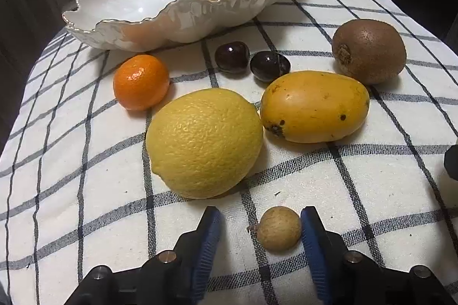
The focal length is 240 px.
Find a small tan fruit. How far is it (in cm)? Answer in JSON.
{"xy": [278, 232], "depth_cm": 10.8}
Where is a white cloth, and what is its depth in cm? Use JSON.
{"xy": [81, 200], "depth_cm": 13.5}
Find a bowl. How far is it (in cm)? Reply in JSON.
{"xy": [141, 7], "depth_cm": 25.6}
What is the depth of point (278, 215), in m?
0.112
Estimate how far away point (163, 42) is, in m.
0.184
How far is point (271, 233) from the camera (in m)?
0.109
